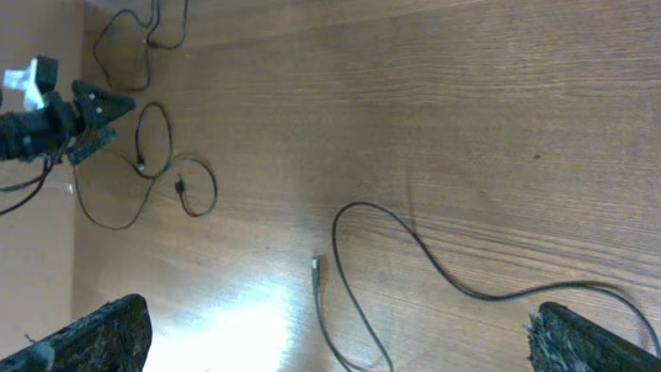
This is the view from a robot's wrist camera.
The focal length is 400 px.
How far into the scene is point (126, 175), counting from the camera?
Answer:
about 79.3 cm
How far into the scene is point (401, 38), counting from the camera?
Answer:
about 46.7 cm
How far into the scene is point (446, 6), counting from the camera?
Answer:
about 43.6 cm
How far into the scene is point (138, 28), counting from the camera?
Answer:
about 76.8 cm
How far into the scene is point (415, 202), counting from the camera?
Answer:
about 46.1 cm
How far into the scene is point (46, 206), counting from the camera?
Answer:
about 86.5 cm
